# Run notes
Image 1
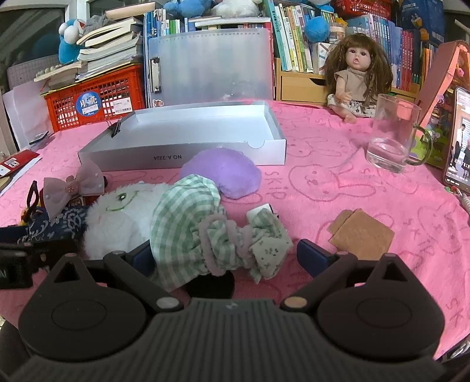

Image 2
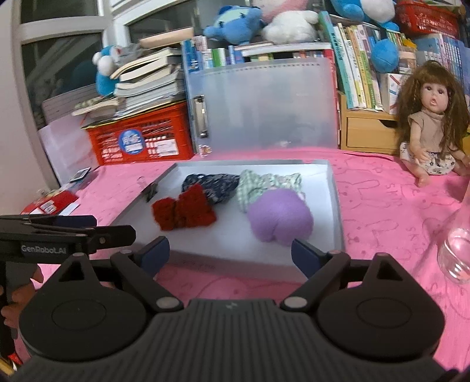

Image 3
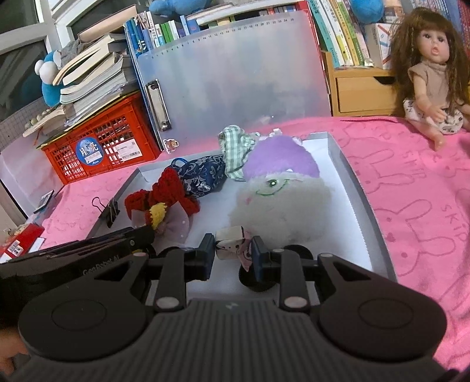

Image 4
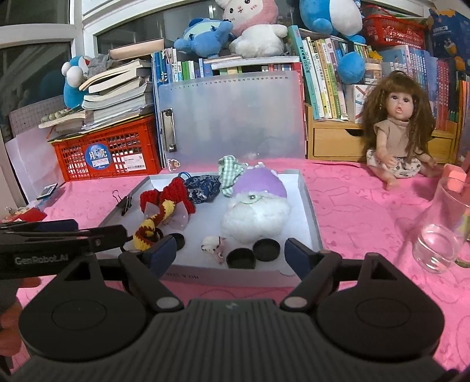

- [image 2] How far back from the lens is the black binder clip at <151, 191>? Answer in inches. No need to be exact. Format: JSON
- {"value_in": 14}
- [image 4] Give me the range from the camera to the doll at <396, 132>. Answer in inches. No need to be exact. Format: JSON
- {"value_in": 14}
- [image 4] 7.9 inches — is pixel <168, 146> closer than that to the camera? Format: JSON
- {"value": false}
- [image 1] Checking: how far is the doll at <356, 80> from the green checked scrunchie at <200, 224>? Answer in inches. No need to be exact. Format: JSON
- {"value_in": 21}
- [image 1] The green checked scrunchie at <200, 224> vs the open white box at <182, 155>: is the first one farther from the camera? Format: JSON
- {"value": false}
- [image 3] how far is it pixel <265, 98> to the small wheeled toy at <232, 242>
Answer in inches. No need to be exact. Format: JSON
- {"value_in": 12}
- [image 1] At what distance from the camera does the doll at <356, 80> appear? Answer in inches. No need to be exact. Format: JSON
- {"value_in": 17}
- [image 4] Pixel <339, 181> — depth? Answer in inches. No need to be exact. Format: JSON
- {"value_in": 15}
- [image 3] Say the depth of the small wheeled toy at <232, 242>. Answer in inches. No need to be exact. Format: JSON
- {"value_in": 5}
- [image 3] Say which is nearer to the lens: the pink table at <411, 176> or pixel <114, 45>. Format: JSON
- {"value": "pink table at <411, 176>"}
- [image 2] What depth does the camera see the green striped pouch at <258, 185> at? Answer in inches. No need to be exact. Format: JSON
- {"value_in": 11}
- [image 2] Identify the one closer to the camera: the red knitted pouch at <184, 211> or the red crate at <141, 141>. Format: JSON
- {"value": "red knitted pouch"}
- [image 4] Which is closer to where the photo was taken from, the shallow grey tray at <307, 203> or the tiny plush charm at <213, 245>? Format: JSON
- {"value": "tiny plush charm"}
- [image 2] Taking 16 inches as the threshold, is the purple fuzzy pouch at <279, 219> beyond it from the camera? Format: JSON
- {"value": false}
